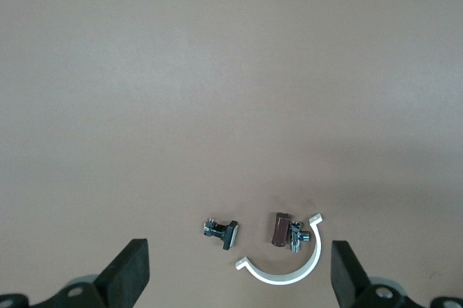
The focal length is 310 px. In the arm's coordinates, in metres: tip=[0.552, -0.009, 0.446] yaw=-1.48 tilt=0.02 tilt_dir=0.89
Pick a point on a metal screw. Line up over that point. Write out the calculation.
Metal screw: at (452, 305)
Where the gripper would land: (258, 155)
Error right in the image ≈ 0.072 m
Error up in the image ≈ 0.015 m, ignoring height (the point only appears below the landing spot because of the viewpoint)
Image right, in the arm's axes = (cos(yaw), sin(yaw)) = (cos(-1.48), sin(-1.48)) = (0.091, -0.996)
Image up, in the arm's axes = (-sin(yaw), cos(yaw)) = (0.996, 0.091)
Move = error right × image right + error up × image up = 0.072 × (0.091, -0.996) + 0.015 × (0.996, 0.091) = (0.021, -0.070) m
Target = tip + move = (0.552, -0.009) + (0.021, -0.070) = (0.573, -0.079) m
Length of the move = √(0.021² + (-0.070)²) = 0.073 m
Lined up to begin with (within 0.02 m)? 0.073 ≥ 0.02, so no
